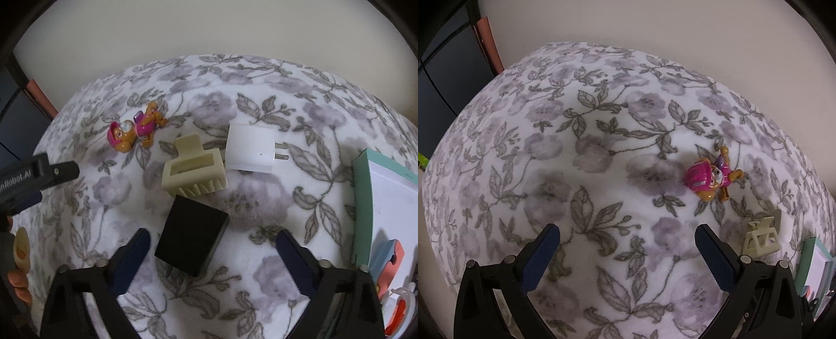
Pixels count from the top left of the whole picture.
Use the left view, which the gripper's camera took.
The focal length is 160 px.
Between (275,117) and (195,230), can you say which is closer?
(195,230)

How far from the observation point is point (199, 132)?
17.5 cm

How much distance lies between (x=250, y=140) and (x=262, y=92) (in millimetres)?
113

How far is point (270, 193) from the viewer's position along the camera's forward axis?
135 millimetres

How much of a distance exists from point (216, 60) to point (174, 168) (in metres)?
0.26

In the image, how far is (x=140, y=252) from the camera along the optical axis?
9.1cm

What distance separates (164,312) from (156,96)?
0.29 meters

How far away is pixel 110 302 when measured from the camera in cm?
3.9

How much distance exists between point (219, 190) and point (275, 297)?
107 mm

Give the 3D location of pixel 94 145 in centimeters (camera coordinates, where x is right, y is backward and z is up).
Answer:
(-19.6, -20.9, 6.4)

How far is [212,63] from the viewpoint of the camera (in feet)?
0.81

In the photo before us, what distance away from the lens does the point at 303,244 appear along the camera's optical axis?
0.11m

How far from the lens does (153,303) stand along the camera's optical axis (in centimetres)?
10.9

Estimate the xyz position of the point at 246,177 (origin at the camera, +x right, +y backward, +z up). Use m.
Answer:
(0.031, -0.144, 0.005)

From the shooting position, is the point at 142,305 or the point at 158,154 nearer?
the point at 142,305

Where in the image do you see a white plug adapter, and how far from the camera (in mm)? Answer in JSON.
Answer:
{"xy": [249, 151], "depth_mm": 126}

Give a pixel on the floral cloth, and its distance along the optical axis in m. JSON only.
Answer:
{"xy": [261, 274], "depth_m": 0.109}

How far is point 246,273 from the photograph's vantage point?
4.39 inches

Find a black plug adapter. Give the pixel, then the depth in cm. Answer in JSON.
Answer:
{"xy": [191, 236], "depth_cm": 10.5}

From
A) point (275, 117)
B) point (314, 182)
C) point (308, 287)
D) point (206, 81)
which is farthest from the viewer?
point (206, 81)

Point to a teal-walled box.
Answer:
(363, 206)
